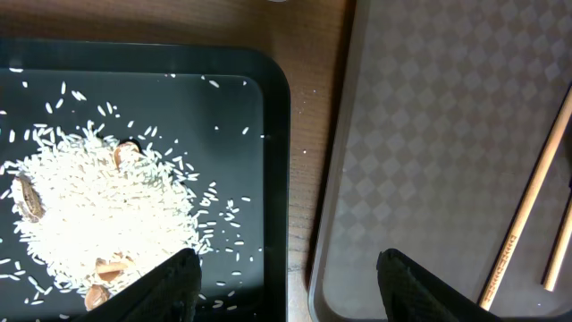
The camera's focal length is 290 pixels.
closest to cam between the point at column 194, row 31 and the point at column 388, row 226? Answer in a sentence.
Answer: The point at column 194, row 31 is in front.
Distance of the point at column 389, row 247 from the lens? Answer in a sentence.
Answer: The point at column 389, row 247 sits about 228 millimetres away.
What's the as-the-crow-flies distance from the point at column 94, row 64 to the point at column 194, row 31? Tell me briefly.
Answer: Best guess: 59 millimetres.
Depth to the point at column 94, row 64, please. Answer in a sentence.
Answer: It's about 163 millimetres away.
Camera distance of the point at column 411, row 229? Answer in a sentence.
Answer: The point at column 411, row 229 sits about 229 millimetres away.
Give me the depth of the point at column 126, row 249. Tell me briefly.
Answer: 185 millimetres.
